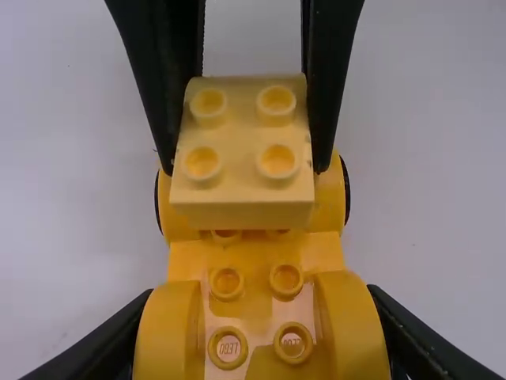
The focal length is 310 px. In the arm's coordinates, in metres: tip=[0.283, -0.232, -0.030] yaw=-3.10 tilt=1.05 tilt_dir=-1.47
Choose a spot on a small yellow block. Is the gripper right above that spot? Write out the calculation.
Small yellow block: pixel (243, 176)
Spot straight below the gripper: (261, 305)
Offset right in the image ≈ 0.000 m
Offset up in the image ≈ 0.020 m
Image right, in the arm's axes = (cos(yaw), sin(yaw)) = (cos(-3.10), sin(-3.10)) = (-0.999, -0.042)
Image up, in the arm's axes = (-sin(yaw), cos(yaw)) = (0.042, -0.999)
Move = offset right · image right + offset up · image up = 0.000 · (-0.999, -0.042) + 0.020 · (0.042, -0.999) = (0.001, -0.020) m
Target = tip + move = (0.283, -0.232) + (0.001, -0.020) = (0.284, -0.252) m
Distance to move = √(0.001² + (-0.020)²) = 0.02002 m
Lined up (within 0.02 m)? 0.02002 ≥ 0.02, so no
